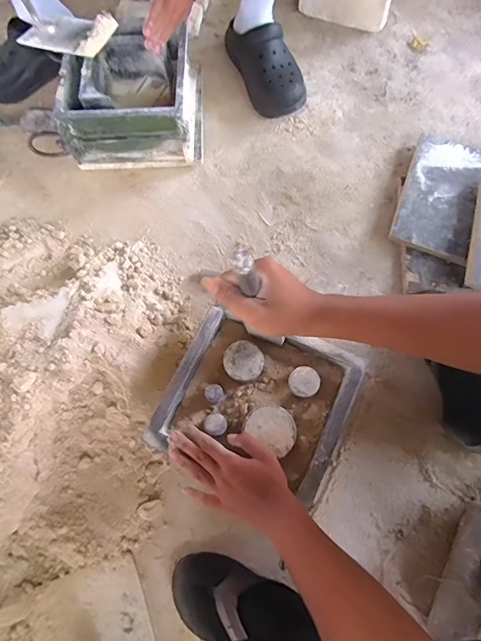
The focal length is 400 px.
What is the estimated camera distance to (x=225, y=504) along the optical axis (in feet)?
1.699

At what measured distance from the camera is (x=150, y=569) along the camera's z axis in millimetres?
605

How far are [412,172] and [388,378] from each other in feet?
1.281

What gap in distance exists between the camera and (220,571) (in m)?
0.577

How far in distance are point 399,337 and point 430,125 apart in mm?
654

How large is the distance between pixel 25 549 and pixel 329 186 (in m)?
0.806

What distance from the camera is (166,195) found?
77.4 centimetres

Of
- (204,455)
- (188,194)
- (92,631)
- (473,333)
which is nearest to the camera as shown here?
(473,333)

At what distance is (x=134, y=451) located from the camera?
63.7 cm

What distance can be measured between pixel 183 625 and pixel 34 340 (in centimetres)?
48.2

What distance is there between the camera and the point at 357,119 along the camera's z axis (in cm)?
81.8

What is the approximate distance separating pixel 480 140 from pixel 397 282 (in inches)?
15.15

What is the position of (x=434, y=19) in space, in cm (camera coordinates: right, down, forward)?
(44.0, -68.1, 89.4)

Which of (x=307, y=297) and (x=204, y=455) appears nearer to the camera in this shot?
(x=307, y=297)

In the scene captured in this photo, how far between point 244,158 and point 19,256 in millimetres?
466

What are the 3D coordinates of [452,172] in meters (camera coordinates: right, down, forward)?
(0.404, -0.281, 0.755)

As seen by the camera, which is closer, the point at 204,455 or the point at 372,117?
the point at 204,455

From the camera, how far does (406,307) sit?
14.58 inches

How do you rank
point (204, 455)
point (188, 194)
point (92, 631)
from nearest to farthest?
point (204, 455) → point (92, 631) → point (188, 194)

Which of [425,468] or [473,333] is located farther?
[425,468]

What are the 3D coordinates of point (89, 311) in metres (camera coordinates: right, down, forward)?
(-0.240, -0.014, 0.629)

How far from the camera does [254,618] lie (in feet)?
1.738

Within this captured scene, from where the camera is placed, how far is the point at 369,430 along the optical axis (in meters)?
0.654
